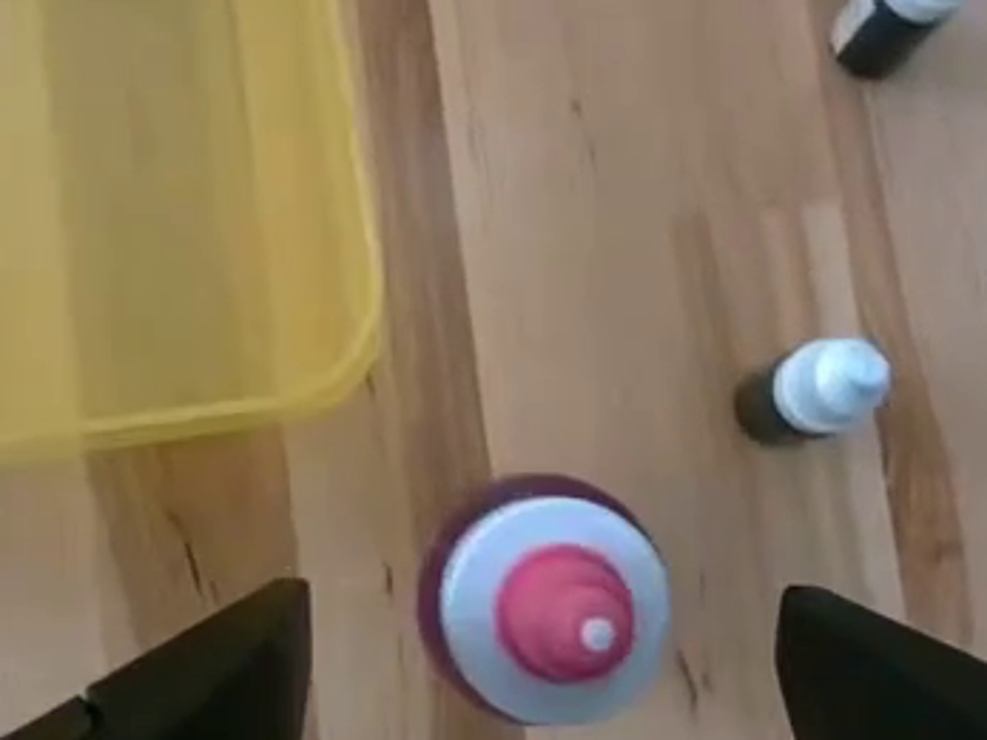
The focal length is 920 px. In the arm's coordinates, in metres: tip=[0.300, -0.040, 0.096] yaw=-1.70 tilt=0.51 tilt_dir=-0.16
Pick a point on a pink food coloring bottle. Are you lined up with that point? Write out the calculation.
Pink food coloring bottle: at (541, 604)
Spot straight below the gripper: (564, 634)
Gap right in the picture ≈ -0.003 m
Gap up in the picture ≈ 0.003 m
Picture right, in the arm's axes = (cos(yaw), sin(yaw)) = (cos(-1.70), sin(-1.70)) = (-0.129, -0.992)
Picture up, in the arm's axes = (-sin(yaw), cos(yaw)) = (0.992, -0.129)
Move = gap right · picture right + gap up · picture up = -0.003 · (-0.129, -0.992) + 0.003 · (0.992, -0.129) = (0.003, 0.003) m
New position = tip + move = (0.300, -0.040) + (0.003, 0.003) = (0.303, -0.037) m
Length of the move = √(0.003² + 0.003²) = 0.004 m
Lined up (within 0.02 m)? 0.004 < 0.02, so yes
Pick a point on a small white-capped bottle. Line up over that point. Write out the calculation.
Small white-capped bottle: at (812, 394)
Spot straight below the gripper: (564, 634)
Gap right in the picture ≈ 0.052 m
Gap up in the picture ≈ 0.042 m
Picture right, in the arm's axes = (cos(yaw), sin(yaw)) = (cos(-1.70), sin(-1.70)) = (-0.129, -0.992)
Picture up, in the arm's axes = (-sin(yaw), cos(yaw)) = (0.992, -0.129)
Move = gap right · picture right + gap up · picture up = 0.052 · (-0.129, -0.992) + 0.042 · (0.992, -0.129) = (0.035, -0.057) m
New position = tip + move = (0.300, -0.040) + (0.035, -0.057) = (0.335, -0.097) m
Length of the move = √(0.035² + (-0.057)²) = 0.067 m
Lined up before the move (within 0.02 m)? 0.067 ≥ 0.02, so no
